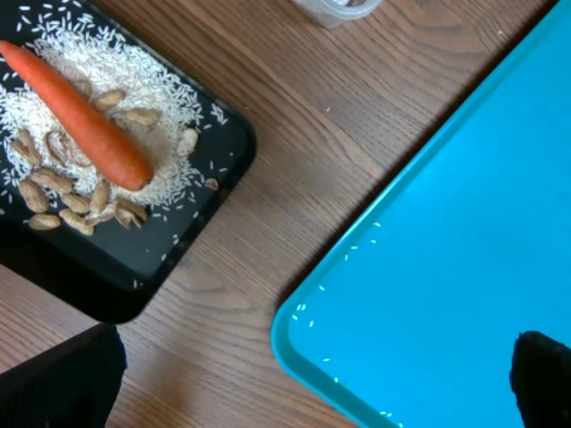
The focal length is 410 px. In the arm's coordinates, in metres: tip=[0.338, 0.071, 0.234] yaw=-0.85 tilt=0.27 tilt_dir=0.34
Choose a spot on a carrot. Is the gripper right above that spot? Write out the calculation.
Carrot: pixel (117, 157)
Going straight down, the gripper lands at: (287, 184)
Error right in the picture ~ -0.116 m
Error up in the picture ~ 0.025 m
Picture right, in the arm's axes = (cos(yaw), sin(yaw)) = (cos(-0.85), sin(-0.85)) = (0.660, -0.751)
Picture up, in the arm's axes = (-sin(yaw), cos(yaw)) = (0.751, 0.660)
Move = error right * picture right + error up * picture up = -0.116 * (0.660, -0.751) + 0.025 * (0.751, 0.660) = (-0.058, 0.104) m
Goal = tip + move = (0.338, 0.071) + (-0.058, 0.104) = (0.280, 0.175) m
Length of the move = sqrt((-0.058)**2 + 0.104**2) = 0.119 m
Lined up (within 0.02 m)? 0.119 >= 0.02, so no
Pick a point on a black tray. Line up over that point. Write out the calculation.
Black tray: pixel (103, 270)
Going straight down, the gripper lands at: (287, 184)
Error right in the picture ~ -0.149 m
Error up in the picture ~ -0.069 m
Picture right, in the arm's axes = (cos(yaw), sin(yaw)) = (cos(-0.85), sin(-0.85)) = (0.660, -0.751)
Picture up, in the arm's axes = (-sin(yaw), cos(yaw)) = (0.751, 0.660)
Move = error right * picture right + error up * picture up = -0.149 * (0.660, -0.751) + (-0.069) * (0.751, 0.660) = (-0.150, 0.066) m
Goal = tip + move = (0.338, 0.071) + (-0.150, 0.066) = (0.188, 0.137) m
Length of the move = sqrt((-0.150)**2 + 0.066**2) = 0.164 m
Lined up to begin with (within 0.02 m)? 0.164 >= 0.02, so no
